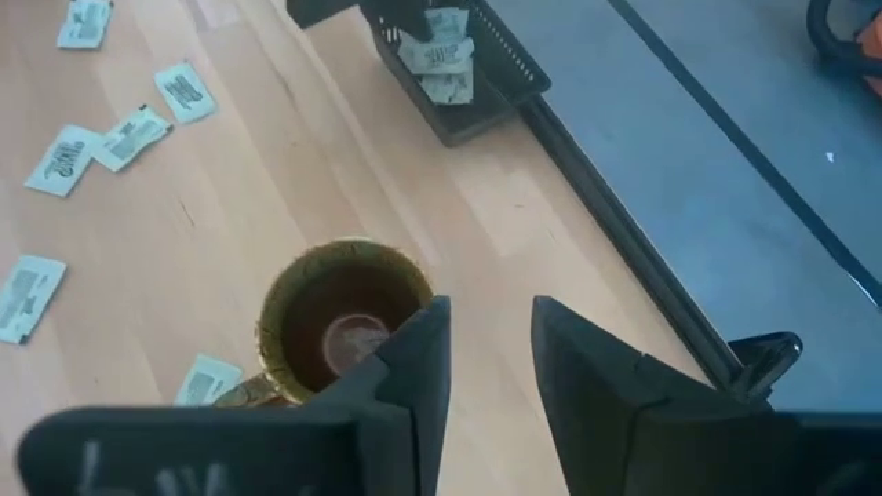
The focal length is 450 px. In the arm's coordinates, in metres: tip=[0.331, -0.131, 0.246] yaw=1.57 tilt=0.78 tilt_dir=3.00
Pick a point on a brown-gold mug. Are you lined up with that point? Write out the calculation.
Brown-gold mug: pixel (338, 331)
Spot straight below the gripper: (407, 398)
Offset right in the image ≈ -0.056 m
Offset up in the image ≈ 0.047 m
Image right, in the arm's axes = (cos(yaw), sin(yaw)) = (cos(1.57), sin(1.57)) = (0.001, 1.000)
Image up, in the arm's axes = (-sin(yaw), cos(yaw)) = (-1.000, 0.001)
Move = offset right * image right + offset up * image up = -0.056 * (0.001, 1.000) + 0.047 * (-1.000, 0.001) = (-0.047, -0.056) m
Goal = tip + move = (0.331, -0.131) + (-0.047, -0.056) = (0.284, -0.187) m
Distance to move = sqrt((-0.047)^2 + (-0.056)^2) = 0.073 m
Lined up (within 0.02 m)? 0.073 >= 0.02, so no
